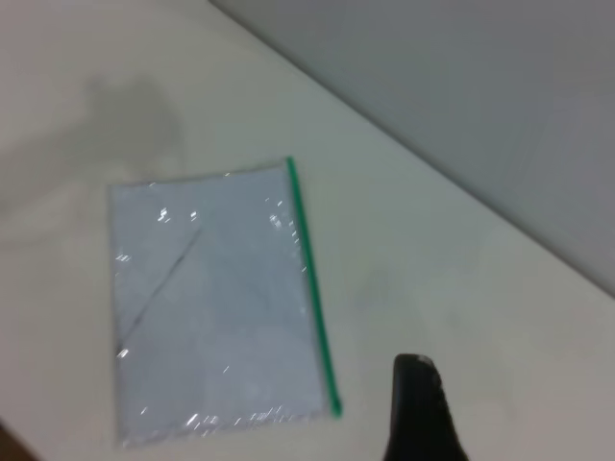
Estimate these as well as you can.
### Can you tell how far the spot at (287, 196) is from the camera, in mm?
750 mm.

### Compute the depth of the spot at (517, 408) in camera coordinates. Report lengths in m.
0.664 m.

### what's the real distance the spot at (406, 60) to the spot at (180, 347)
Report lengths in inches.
16.3 in.

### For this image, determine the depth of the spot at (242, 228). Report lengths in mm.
724 mm.

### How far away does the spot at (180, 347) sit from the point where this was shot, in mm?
654 mm.

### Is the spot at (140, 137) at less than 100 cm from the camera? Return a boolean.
True

